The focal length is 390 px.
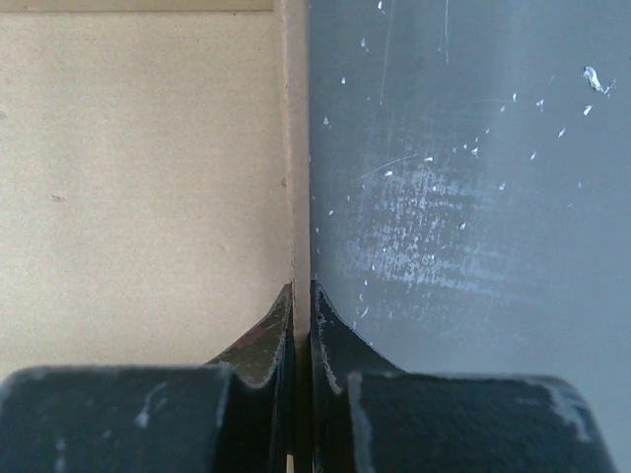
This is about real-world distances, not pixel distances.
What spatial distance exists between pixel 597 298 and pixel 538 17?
4.45 inches

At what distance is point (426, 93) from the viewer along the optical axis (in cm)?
14.1

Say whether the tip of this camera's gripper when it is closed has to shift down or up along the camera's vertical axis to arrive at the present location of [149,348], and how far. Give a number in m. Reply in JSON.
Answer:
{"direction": "down", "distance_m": 0.025}

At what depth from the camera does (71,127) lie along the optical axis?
0.139 metres

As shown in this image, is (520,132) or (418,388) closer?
(418,388)

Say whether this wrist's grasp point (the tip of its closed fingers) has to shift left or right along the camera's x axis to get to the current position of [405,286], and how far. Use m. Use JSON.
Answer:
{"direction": "right", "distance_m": 0.041}

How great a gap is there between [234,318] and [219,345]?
0.045ft

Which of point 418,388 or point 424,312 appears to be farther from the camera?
point 424,312

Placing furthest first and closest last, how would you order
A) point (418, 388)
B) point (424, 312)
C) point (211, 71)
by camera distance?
point (424, 312) > point (211, 71) > point (418, 388)

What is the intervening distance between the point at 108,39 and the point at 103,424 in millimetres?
143

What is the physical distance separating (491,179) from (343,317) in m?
0.080

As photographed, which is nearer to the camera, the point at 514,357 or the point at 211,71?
the point at 211,71

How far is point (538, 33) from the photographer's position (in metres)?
0.137

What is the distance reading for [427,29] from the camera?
0.137 metres

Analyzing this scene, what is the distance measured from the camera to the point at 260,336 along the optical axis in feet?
0.310

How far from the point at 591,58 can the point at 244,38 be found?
0.410 feet

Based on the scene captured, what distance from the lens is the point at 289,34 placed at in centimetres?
13.3

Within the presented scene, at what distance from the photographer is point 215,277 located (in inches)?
6.00

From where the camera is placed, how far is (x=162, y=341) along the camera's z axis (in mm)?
159

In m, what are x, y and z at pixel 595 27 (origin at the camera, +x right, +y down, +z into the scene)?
(0.100, -0.076, 0.136)

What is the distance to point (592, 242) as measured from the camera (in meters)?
0.154

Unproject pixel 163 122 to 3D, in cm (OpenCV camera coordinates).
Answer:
(-5.5, -4.2, 13.9)

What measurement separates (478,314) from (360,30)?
121 mm

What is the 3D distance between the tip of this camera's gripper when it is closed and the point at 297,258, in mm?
13

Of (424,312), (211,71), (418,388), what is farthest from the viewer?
(424,312)

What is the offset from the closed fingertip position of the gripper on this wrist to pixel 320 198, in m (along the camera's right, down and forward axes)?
(0.006, -0.036, 0.001)

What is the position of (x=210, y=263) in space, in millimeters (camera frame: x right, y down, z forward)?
(-41, 9, 151)
